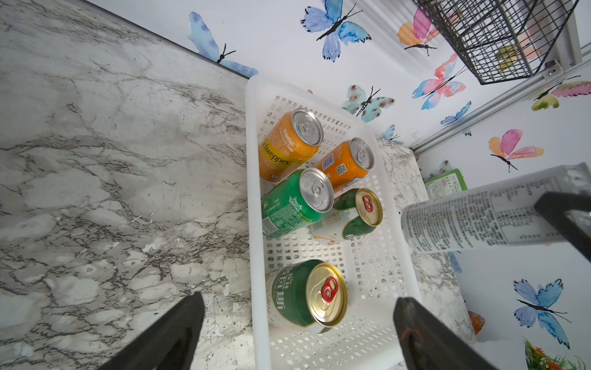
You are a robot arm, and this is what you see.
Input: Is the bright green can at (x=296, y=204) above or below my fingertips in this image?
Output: Above.
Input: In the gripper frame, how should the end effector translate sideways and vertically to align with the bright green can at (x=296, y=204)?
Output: 0.2 centimetres to the left, then 3.2 centimetres down.
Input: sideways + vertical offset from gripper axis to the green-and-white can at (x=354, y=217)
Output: 7.4 centimetres to the right, then 6.9 centimetres down.
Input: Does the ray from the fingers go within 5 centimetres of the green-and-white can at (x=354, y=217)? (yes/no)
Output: No.
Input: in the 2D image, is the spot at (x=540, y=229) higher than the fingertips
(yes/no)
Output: Yes.
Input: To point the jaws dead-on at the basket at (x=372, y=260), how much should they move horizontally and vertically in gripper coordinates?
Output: 12.7 centimetres to the right, then 17.4 centimetres down.
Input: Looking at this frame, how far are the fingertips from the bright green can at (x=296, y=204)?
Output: Approx. 14.0 centimetres.
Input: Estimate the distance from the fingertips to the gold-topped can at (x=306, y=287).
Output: Approx. 9.7 centimetres.
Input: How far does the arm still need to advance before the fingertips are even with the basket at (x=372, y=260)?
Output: Approx. 20.2 centimetres.
